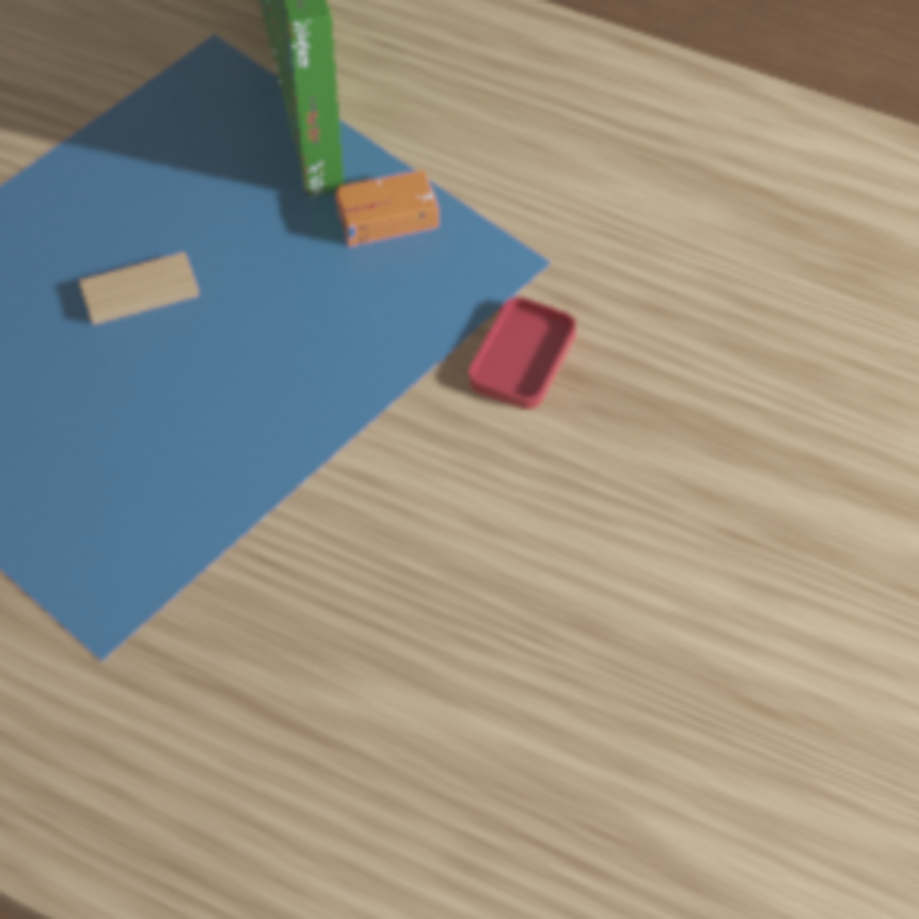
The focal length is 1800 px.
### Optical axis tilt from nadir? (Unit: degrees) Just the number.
33

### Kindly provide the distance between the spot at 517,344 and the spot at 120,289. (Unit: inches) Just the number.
10

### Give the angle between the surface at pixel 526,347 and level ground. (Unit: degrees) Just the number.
0

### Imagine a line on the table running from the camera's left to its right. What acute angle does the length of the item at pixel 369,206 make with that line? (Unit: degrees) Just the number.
16

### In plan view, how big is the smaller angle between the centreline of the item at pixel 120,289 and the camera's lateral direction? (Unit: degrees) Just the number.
20

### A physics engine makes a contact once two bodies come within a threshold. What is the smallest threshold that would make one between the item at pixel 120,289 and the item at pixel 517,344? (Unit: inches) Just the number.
7

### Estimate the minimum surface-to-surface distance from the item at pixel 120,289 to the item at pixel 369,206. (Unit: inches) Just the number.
4

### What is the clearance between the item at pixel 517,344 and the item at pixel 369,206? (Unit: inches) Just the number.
3

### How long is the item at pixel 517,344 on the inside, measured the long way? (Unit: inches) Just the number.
3

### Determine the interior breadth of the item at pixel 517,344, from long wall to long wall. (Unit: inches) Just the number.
2

